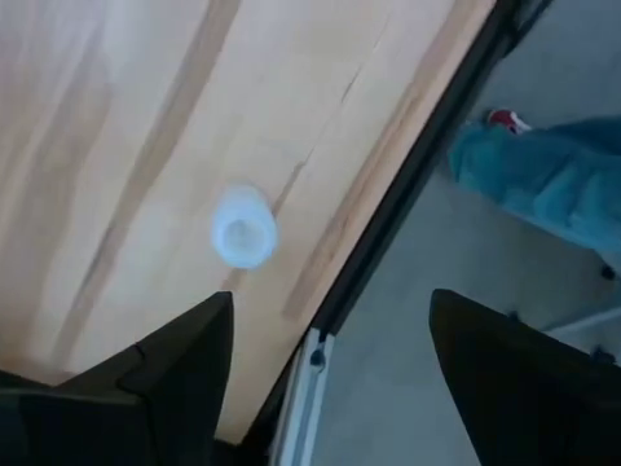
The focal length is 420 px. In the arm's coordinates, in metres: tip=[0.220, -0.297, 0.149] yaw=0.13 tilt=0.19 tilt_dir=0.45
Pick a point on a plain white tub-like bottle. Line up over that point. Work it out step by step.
Plain white tub-like bottle: pixel (245, 231)
Going straight down, the gripper lands at: (264, 197)
Offset right in the picture ≈ -0.013 m
Offset up in the picture ≈ -0.021 m
Picture right, in the arm's axes = (cos(yaw), sin(yaw)) = (cos(0.13), sin(0.13)) = (0.992, 0.130)
Picture up, in the arm's axes = (-sin(yaw), cos(yaw)) = (-0.130, 0.992)
Move = offset right * picture right + offset up * picture up = -0.013 * (0.992, 0.130) + (-0.021) * (-0.130, 0.992) = (-0.010, -0.023) m
Target = tip + move = (0.220, -0.297) + (-0.010, -0.023) = (0.210, -0.320) m
Distance to move = sqrt((-0.010)^2 + (-0.023)^2) = 0.025 m
Lined up to begin with (within 0.02 m)? 0.025 >= 0.02, so no
